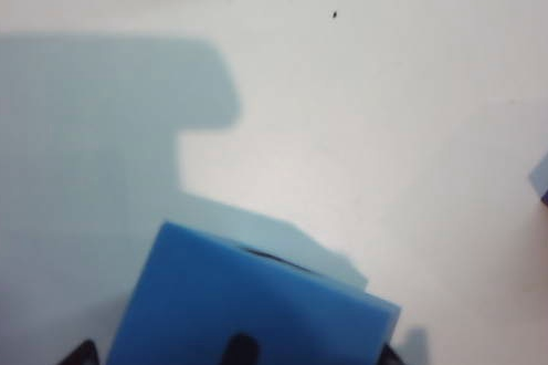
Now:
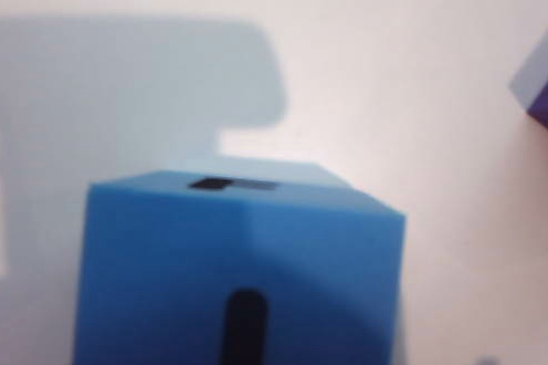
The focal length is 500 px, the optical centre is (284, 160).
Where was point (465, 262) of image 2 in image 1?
[483, 319]
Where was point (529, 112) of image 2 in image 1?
[543, 199]
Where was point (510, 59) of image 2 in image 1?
[531, 156]
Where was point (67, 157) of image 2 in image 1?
[170, 204]
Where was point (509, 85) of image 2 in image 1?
[528, 176]
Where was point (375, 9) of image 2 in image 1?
[427, 106]
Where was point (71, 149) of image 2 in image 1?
[173, 198]
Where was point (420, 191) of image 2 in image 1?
[451, 257]
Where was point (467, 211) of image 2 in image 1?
[488, 277]
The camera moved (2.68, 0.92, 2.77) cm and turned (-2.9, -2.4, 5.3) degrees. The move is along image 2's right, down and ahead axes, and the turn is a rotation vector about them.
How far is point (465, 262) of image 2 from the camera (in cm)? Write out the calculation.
Same point in image 1: (483, 319)
Lens distortion: small
Corrected for the turn = (483, 319) rotated by (2.9, 2.4, -5.3) degrees = (518, 274)
Parallax in x = 518 − 465 = 53 px
Pixels from centre = 518 − 284 = 234 px
Depth = (focal length × move right − pixels from centre × move ahead) ÷ parallax = (500 × 2.68 − 234 × 2.77) ÷ 53 = (1340 − 648.18) ÷ 53 = 691.82 ÷ 53 = 13.1 cm
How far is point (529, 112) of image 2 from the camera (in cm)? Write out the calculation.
Same point in image 1: (543, 199)
Lens distortion: small
Corrected for the turn = (543, 199) rotated by (2.9, 2.4, -5.3) degrees = (571, 149)
Parallax in x = 571 − 529 = 42 px
Pixels from centre = 571 − 284 = 287 px
Depth = (focal length × move right − pixels from centre × move ahead) ÷ parallax = (500 × 2.68 − 287 × 2.77) ÷ 42 = (1340 − 794.99) ÷ 42 = 545.01 ÷ 42 = 13.0 cm
